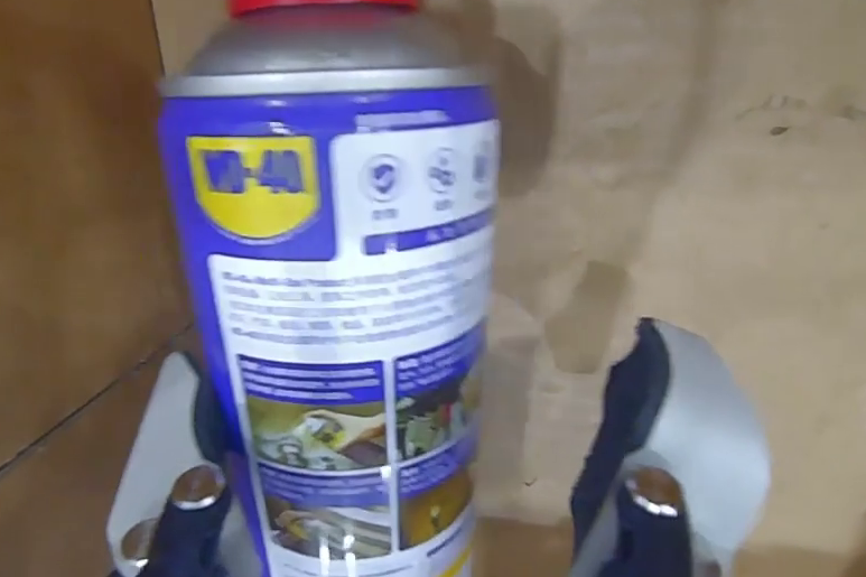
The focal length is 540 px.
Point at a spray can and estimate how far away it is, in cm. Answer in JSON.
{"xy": [329, 136], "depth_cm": 7.1}
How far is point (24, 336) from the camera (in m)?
0.11
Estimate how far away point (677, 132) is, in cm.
11.9
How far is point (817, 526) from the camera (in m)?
0.15
